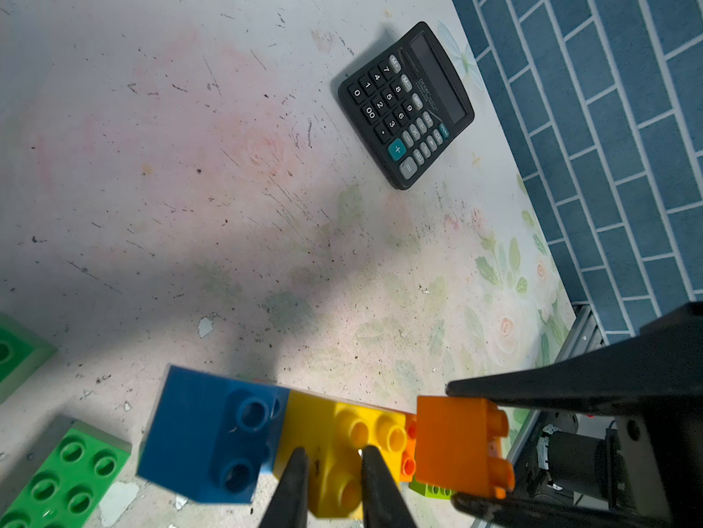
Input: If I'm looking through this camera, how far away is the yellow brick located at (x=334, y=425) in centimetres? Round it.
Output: Approximately 9 cm.
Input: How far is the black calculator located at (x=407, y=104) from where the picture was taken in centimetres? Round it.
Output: Approximately 34 cm.
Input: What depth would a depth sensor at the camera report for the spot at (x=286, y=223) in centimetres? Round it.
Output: Approximately 25 cm.
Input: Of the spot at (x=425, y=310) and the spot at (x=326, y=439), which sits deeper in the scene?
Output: The spot at (x=425, y=310).
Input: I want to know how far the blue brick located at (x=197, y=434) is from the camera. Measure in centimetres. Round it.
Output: Approximately 8 cm.
